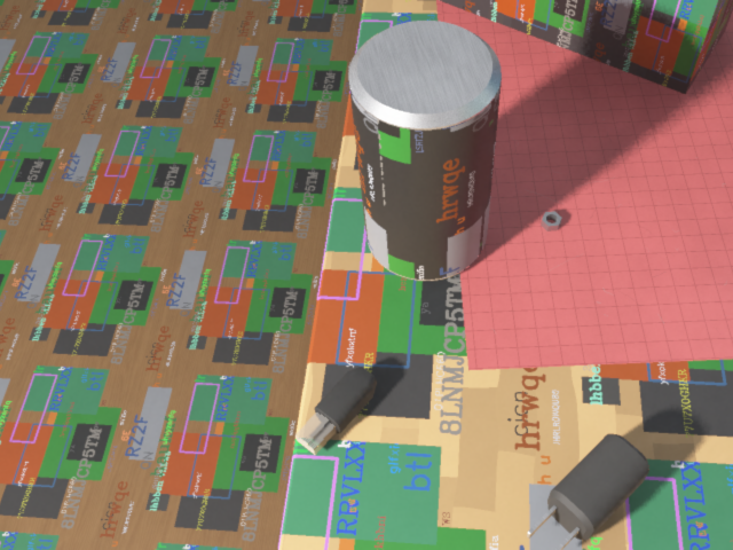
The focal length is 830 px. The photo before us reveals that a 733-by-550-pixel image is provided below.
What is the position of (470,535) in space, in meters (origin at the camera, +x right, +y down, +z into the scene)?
(0.046, 0.115, 0.362)

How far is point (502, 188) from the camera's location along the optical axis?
46.8cm

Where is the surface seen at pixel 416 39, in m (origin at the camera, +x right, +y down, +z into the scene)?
(0.022, -0.103, 0.362)

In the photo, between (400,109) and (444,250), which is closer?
(400,109)

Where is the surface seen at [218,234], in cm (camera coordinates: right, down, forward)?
(-23.7, -6.5, 133.3)

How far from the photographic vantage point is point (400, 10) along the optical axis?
55.9cm

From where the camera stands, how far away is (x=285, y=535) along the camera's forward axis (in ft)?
1.206

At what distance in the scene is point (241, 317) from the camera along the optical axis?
4.077 ft

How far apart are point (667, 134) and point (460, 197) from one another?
175mm

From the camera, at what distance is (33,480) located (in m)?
1.123

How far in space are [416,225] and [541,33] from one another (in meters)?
0.211

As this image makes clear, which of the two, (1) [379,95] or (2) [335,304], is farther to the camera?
(2) [335,304]

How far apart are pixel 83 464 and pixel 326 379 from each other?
2.734 feet

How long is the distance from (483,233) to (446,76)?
0.343ft

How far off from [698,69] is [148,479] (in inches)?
34.78

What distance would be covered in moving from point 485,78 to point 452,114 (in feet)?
0.078

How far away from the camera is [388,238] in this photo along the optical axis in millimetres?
412

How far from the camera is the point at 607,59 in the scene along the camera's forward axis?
0.514m

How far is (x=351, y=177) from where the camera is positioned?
48.0 centimetres

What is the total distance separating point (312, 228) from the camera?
132.7 cm
